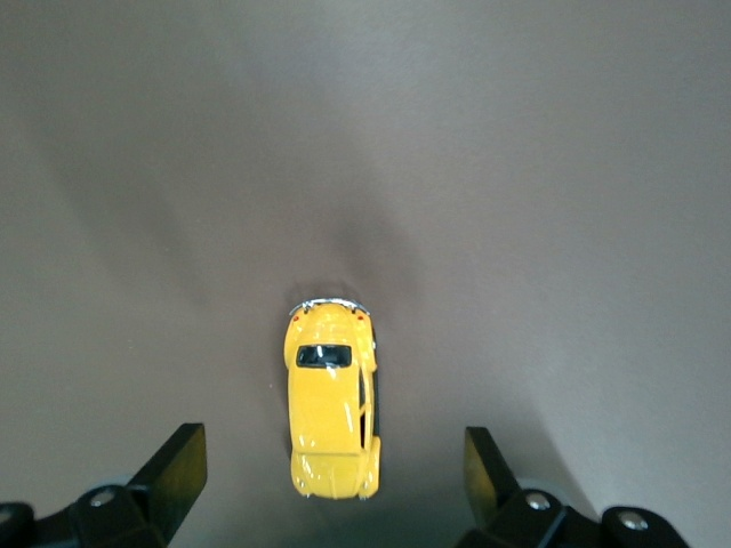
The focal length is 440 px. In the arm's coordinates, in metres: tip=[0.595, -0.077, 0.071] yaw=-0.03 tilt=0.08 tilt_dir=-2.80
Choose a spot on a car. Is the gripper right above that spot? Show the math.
Car: at (330, 400)
Where the gripper would land: (351, 389)
Error right in the image ≈ -0.010 m
Error up in the image ≈ -0.005 m
Image right, in the arm's axes = (cos(yaw), sin(yaw)) = (cos(-0.03), sin(-0.03)) = (1.000, -0.030)
Image up, in the arm's axes = (-sin(yaw), cos(yaw)) = (0.030, 1.000)
Move = error right * image right + error up * image up = -0.010 * (1.000, -0.030) + (-0.005) * (0.030, 1.000) = (-0.010, -0.005) m
Target = tip + move = (0.595, -0.077) + (-0.010, -0.005) = (0.585, -0.082) m
Length of the move = sqrt((-0.010)^2 + (-0.005)^2) = 0.011 m
Lined up (within 0.02 m)? 0.011 < 0.02, so yes
